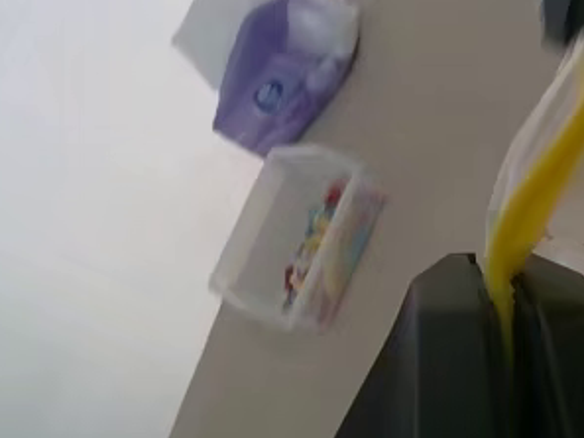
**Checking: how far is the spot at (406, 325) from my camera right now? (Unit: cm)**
7.5 cm

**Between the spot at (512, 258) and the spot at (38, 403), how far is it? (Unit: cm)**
78.9 cm

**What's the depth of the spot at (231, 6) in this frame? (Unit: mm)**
621 mm

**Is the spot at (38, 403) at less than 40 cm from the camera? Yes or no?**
no

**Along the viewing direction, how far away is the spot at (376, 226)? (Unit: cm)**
44.2 cm

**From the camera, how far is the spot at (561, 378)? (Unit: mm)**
66 mm

